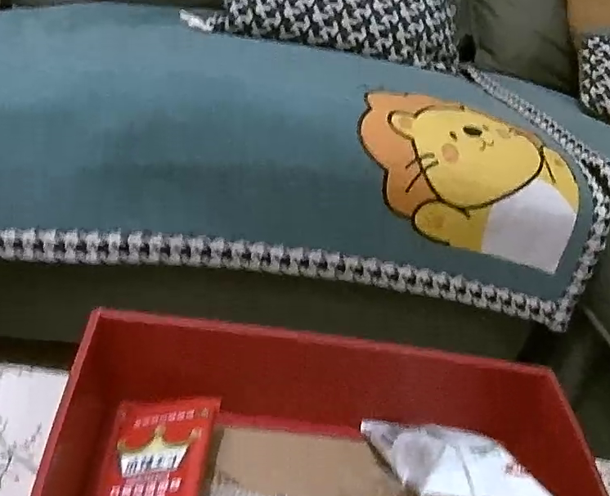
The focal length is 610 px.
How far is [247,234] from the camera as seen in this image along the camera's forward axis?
520 mm

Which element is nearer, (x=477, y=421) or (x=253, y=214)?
(x=477, y=421)

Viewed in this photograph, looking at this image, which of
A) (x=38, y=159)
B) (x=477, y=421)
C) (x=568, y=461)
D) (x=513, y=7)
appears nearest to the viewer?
(x=568, y=461)

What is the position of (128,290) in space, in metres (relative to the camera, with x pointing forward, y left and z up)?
(0.526, 0.156, -0.036)

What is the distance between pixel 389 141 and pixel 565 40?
2.174 feet

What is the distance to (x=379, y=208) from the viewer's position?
1.732ft

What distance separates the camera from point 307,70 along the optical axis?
61.5cm

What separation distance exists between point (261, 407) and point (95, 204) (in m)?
0.231

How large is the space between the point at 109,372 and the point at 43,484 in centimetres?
11.7

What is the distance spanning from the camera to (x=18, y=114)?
1.495 ft

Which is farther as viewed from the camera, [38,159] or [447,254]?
[447,254]

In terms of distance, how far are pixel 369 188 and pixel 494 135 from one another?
145 mm

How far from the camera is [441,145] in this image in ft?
1.742

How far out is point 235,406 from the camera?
35.7cm

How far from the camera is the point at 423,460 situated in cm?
29.5

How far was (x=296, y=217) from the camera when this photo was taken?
521 millimetres

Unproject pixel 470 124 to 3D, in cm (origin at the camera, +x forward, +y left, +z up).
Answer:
(56.2, -15.7, 12.3)
